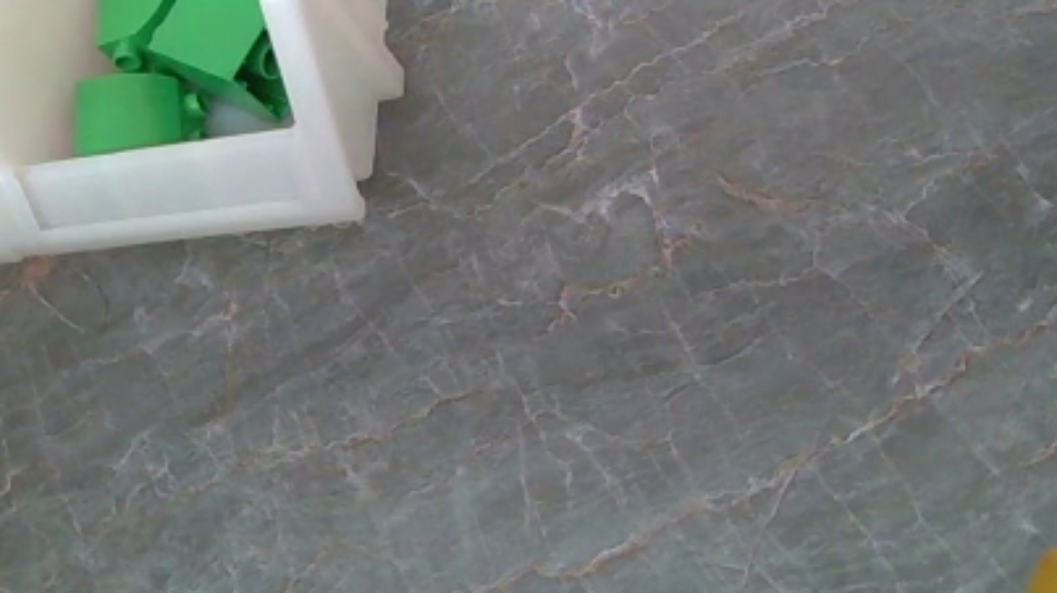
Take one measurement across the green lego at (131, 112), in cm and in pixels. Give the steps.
Physical size ≈ 3.3 cm
Edges: (77, 116), (182, 109)
Size in pixels = √((182 - 77)² + (116 - 109)²) = 105 px
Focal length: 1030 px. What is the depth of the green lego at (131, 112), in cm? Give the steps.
Distance from the camera = focal length × physical size / size in pixels = 1030 × 3.3 / 105 = 32.4 cm
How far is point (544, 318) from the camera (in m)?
0.287
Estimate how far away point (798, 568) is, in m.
0.241
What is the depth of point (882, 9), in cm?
29.3
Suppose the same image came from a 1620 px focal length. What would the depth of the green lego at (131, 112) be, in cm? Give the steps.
Distance from the camera = focal length × physical size / size in pixels = 1620 × 3.3 / 105 = 50.9 cm
